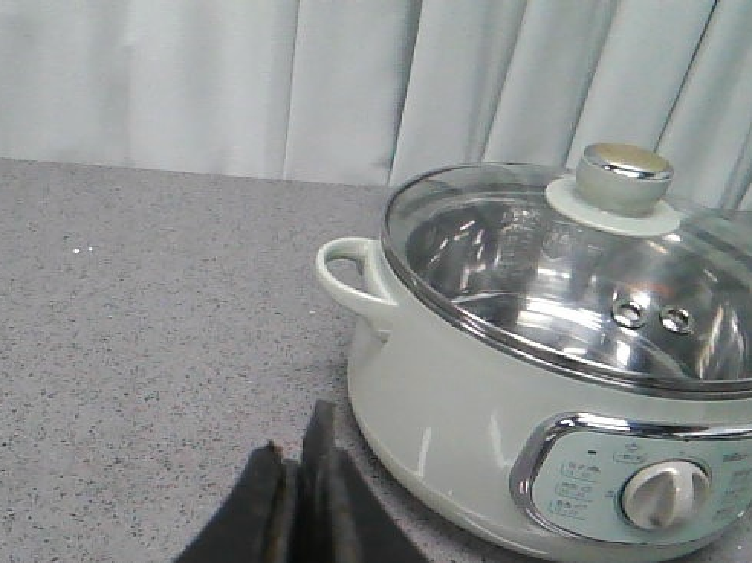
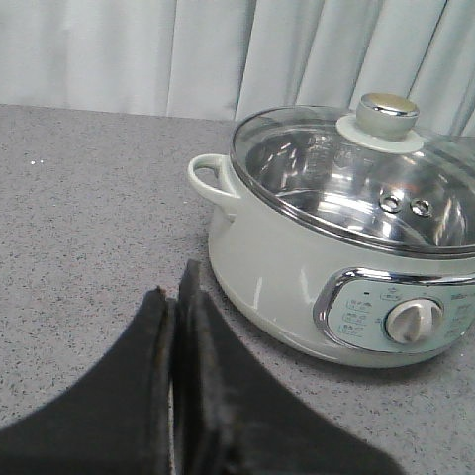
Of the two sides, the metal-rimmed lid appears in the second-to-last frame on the right.
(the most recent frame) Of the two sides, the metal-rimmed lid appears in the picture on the right.
